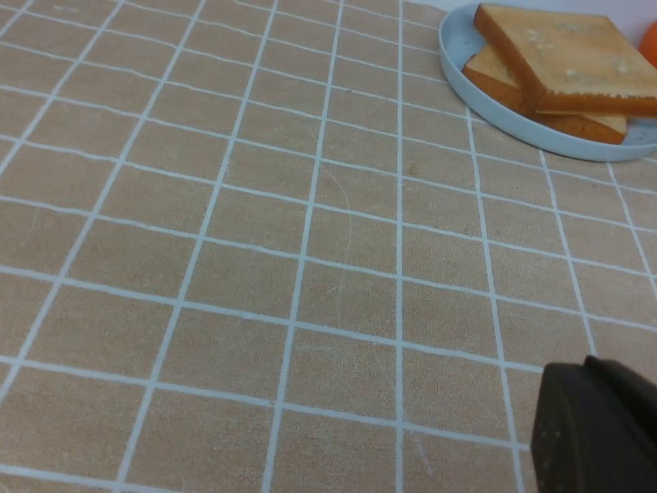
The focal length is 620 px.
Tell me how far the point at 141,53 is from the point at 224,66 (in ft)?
0.169

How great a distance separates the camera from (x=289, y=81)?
0.415m

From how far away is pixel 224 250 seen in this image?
295 millimetres

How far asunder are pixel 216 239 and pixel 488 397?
0.475 ft

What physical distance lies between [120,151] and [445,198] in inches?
7.19

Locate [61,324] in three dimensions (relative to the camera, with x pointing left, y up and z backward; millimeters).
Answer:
(106, -31, -248)

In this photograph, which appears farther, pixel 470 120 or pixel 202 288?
pixel 470 120

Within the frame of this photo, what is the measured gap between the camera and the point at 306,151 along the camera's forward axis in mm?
365

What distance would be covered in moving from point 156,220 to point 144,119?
0.081 meters

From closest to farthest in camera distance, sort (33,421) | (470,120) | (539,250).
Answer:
(33,421) → (539,250) → (470,120)

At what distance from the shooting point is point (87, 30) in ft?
1.321

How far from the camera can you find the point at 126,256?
0.280 meters

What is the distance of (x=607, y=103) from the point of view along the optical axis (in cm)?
40.0

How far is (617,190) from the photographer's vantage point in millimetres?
408

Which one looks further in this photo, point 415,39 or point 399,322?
point 415,39

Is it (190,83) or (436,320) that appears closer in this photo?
(436,320)

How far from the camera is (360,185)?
35.4 cm

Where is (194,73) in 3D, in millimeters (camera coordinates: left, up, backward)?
(84, 109, -395)

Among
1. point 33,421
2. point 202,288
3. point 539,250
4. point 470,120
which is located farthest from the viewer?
point 470,120

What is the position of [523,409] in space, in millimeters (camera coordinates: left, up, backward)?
(-84, -70, -264)

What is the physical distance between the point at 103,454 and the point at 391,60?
351 millimetres

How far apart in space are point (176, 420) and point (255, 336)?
5.0 centimetres

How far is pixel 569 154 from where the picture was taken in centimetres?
40.7
